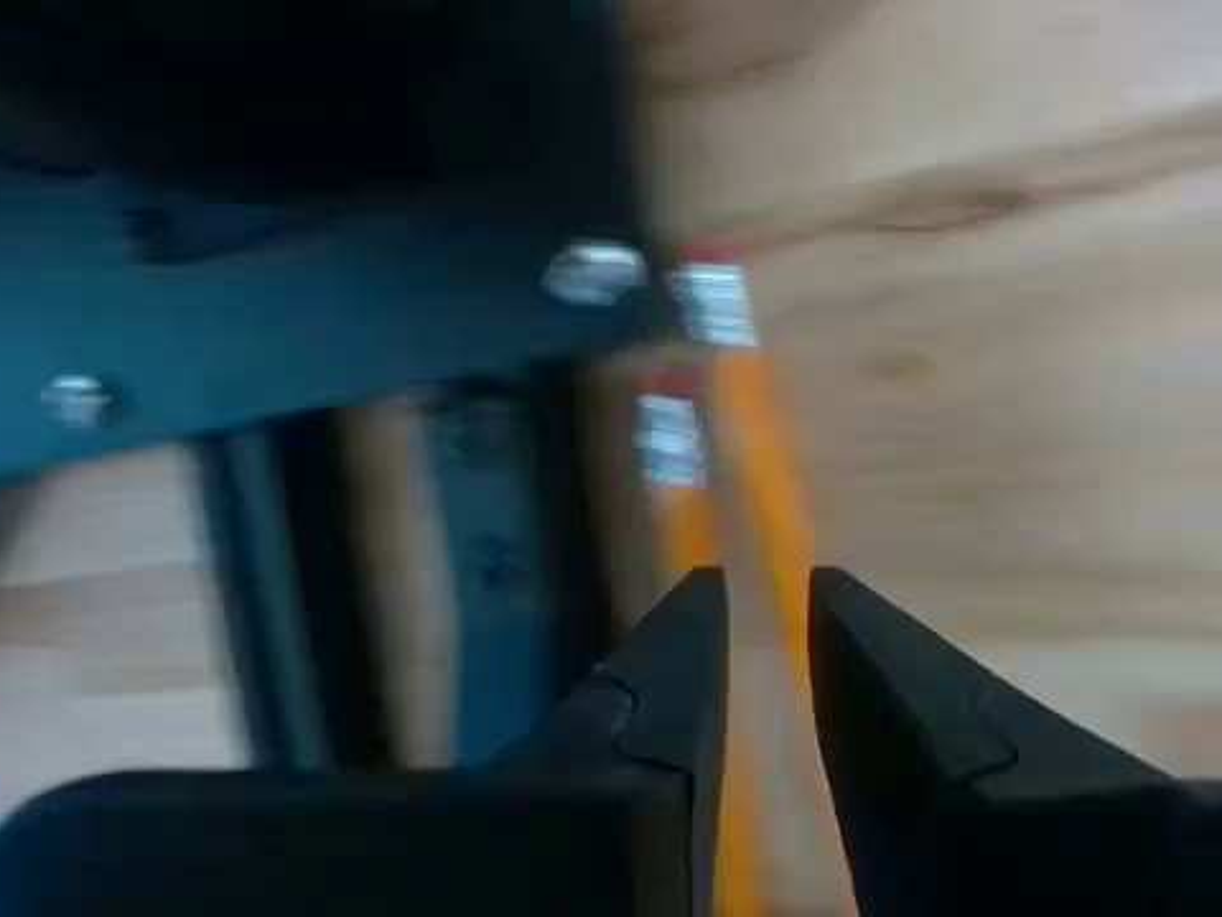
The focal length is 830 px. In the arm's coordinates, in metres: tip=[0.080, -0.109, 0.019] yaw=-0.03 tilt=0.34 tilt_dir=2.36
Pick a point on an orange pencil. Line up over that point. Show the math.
Orange pencil: pixel (749, 485)
Going straight down, the gripper lands at: (819, 535)
Gap right in the image: about -0.013 m
Gap up in the image: about 0.009 m
Image right, in the arm's axes = (cos(yaw), sin(yaw)) = (cos(-0.03), sin(-0.03)) = (1.000, -0.030)
Image up, in the arm's axes = (-sin(yaw), cos(yaw)) = (0.030, 1.000)
Move = gap right * image right + gap up * image up = -0.013 * (1.000, -0.030) + 0.009 * (0.030, 1.000) = (-0.013, 0.009) m
New position = tip + move = (0.080, -0.109) + (-0.013, 0.009) = (0.067, -0.100) m
Distance to move = sqrt((-0.013)^2 + 0.009^2) = 0.016 m
Lined up before the move (within 0.02 m)? 0.016 < 0.02, so yes
